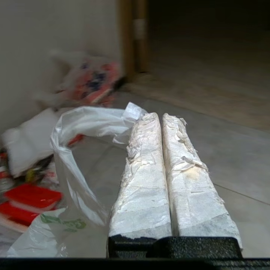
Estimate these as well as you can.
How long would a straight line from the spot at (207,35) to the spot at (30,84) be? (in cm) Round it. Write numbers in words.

one hundred thirty-five centimetres

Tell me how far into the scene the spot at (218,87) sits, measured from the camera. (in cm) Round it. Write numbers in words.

one hundred thirty-two centimetres

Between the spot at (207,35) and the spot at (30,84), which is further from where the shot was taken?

the spot at (207,35)

